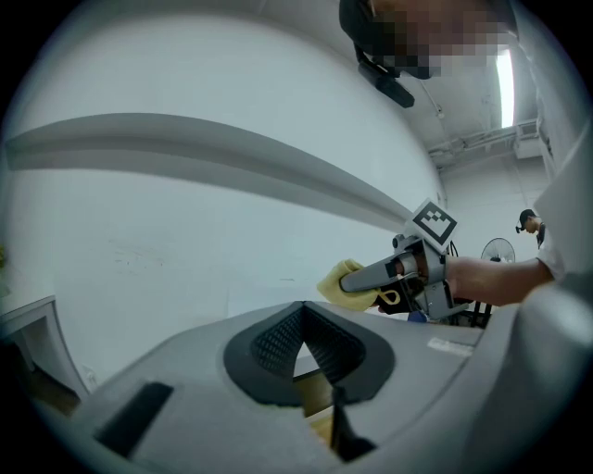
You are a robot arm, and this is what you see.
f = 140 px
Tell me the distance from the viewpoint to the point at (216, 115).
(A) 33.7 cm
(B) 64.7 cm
A

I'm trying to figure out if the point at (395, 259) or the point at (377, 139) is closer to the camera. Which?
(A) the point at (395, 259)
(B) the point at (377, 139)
A

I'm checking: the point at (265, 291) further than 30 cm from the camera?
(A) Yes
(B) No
A

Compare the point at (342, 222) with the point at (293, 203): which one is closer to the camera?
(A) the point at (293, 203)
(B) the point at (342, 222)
A

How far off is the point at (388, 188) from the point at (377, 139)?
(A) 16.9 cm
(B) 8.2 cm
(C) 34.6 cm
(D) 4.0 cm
C

